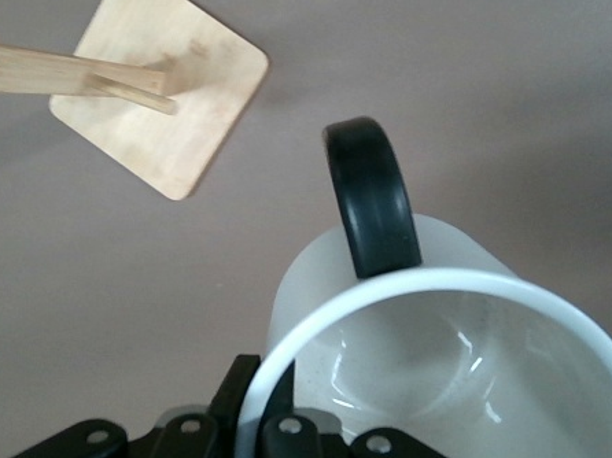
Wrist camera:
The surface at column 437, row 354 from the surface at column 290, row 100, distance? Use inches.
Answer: About 12.8 inches
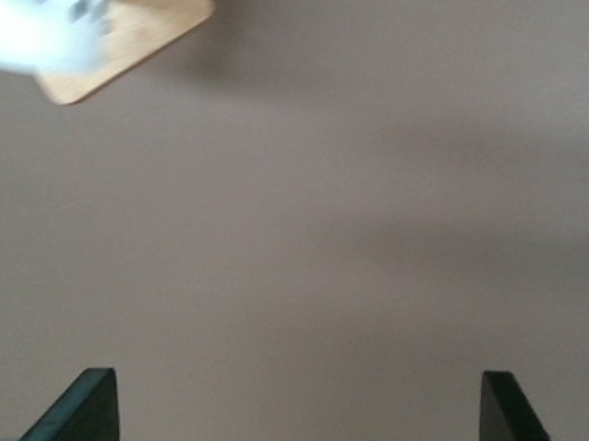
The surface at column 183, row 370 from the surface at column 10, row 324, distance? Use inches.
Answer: About 6.5 inches
